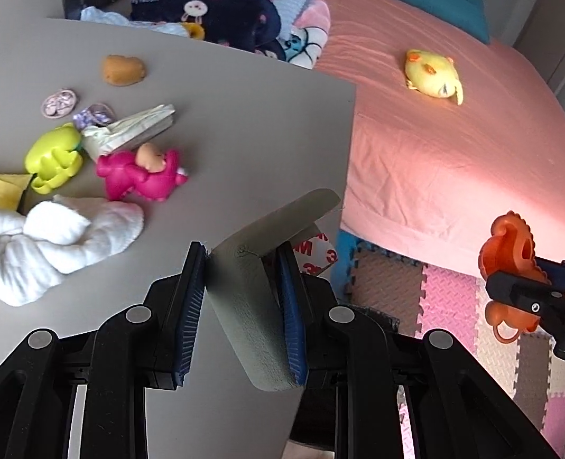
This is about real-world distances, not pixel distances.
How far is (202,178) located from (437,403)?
0.234m

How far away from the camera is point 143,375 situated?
2.52 inches

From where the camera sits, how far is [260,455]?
170 mm

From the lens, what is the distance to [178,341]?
72 mm

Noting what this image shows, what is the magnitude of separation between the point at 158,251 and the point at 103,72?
20.0 cm

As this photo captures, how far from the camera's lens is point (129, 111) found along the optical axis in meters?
0.271

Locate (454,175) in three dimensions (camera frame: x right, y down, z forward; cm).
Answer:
(47.9, -13.0, 80.4)

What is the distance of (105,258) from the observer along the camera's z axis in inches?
7.60

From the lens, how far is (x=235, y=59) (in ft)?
1.122

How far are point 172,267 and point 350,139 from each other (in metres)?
0.210

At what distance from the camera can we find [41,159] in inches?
7.76

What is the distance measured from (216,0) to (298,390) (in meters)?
0.577

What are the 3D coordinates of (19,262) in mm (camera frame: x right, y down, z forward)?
(-154, 27, 148)

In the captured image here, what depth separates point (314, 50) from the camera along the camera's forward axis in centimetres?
78.4

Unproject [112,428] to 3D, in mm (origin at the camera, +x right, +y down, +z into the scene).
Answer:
(-28, 37, 44)

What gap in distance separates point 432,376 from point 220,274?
7.4 cm

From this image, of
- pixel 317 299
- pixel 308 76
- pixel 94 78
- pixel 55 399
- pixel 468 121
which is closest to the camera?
pixel 55 399

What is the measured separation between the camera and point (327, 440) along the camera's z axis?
64.1 cm

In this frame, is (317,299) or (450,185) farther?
(450,185)

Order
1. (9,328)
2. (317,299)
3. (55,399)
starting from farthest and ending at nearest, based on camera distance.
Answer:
(9,328) > (317,299) > (55,399)

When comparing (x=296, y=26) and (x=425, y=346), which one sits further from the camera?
(x=296, y=26)

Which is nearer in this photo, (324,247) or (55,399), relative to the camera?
(55,399)

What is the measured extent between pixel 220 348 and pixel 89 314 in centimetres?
8.9
